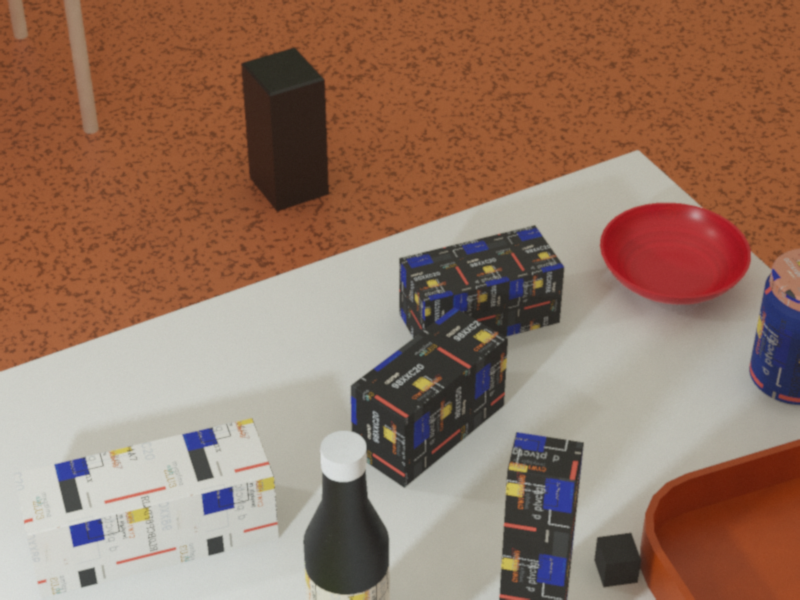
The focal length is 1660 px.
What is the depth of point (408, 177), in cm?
304.3
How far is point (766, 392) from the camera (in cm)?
144.9
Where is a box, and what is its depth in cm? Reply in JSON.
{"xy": [147, 506], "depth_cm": 126.3}
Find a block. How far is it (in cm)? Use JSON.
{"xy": [617, 559], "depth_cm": 128.4}
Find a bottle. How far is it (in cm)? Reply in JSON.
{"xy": [346, 529], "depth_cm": 112.1}
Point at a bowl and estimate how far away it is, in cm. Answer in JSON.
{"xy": [675, 252], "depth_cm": 160.0}
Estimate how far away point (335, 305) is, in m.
1.55
